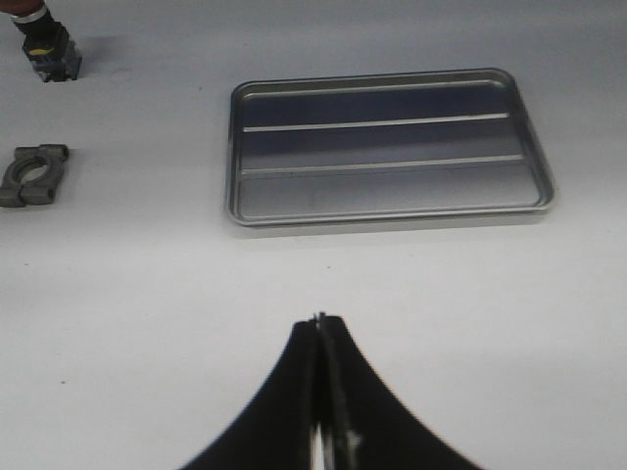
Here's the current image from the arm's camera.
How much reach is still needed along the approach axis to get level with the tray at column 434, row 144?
Roughly 0.277 metres.
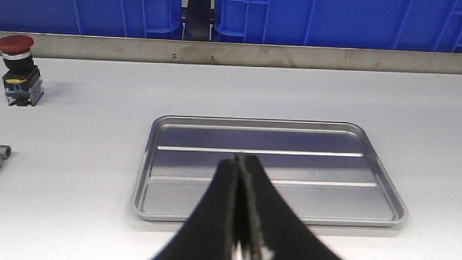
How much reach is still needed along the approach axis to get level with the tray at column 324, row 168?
Roughly 0.237 metres.
